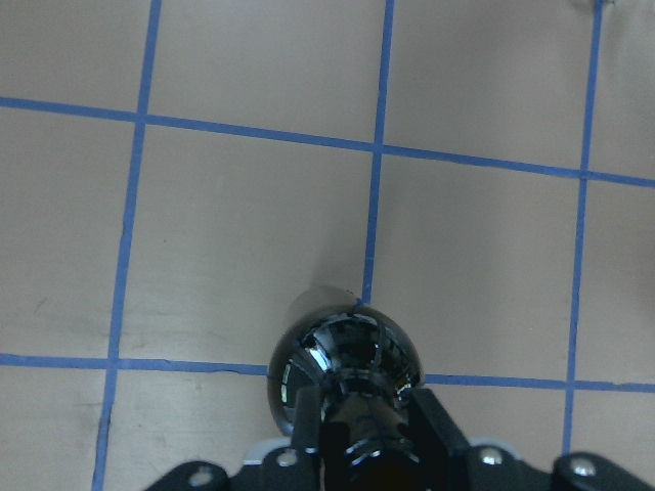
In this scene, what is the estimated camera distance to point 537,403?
52.3cm

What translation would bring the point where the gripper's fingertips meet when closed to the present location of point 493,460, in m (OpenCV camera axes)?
(0.026, -0.008, -0.049)

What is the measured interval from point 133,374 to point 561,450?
46.2 cm

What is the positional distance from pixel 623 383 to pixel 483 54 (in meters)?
0.408

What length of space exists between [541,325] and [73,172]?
1.684 ft

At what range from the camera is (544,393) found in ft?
1.721

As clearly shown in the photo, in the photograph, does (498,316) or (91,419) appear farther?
(498,316)

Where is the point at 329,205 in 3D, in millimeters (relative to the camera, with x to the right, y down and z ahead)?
(-3, -41, 493)

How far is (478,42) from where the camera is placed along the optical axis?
0.530 meters

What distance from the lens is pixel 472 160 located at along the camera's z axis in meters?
0.523

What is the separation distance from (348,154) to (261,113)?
99mm

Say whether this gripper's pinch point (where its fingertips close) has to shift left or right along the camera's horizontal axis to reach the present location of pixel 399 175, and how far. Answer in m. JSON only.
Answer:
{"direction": "right", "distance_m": 0.061}

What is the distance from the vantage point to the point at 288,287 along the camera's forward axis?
482mm

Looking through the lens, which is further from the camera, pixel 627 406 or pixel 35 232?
pixel 627 406

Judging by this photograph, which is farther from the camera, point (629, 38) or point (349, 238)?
point (629, 38)

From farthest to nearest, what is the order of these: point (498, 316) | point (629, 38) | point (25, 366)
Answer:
point (629, 38)
point (498, 316)
point (25, 366)

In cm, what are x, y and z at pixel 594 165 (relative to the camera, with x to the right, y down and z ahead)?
(30.4, -9.2, 54.8)

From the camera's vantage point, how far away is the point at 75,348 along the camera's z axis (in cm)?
44.6

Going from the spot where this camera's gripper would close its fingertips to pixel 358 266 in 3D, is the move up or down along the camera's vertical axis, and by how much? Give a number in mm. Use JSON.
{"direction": "up", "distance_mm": 36}

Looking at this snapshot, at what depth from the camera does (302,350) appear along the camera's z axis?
0.693ft

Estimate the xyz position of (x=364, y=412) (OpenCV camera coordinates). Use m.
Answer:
(0.011, 0.054, 0.153)

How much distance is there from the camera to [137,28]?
469 millimetres

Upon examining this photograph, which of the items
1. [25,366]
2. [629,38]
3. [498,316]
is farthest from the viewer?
[629,38]

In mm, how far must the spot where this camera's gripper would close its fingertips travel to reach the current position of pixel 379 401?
7

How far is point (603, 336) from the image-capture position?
1.772ft

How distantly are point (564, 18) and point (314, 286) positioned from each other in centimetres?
42.5

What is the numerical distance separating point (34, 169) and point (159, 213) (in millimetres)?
121
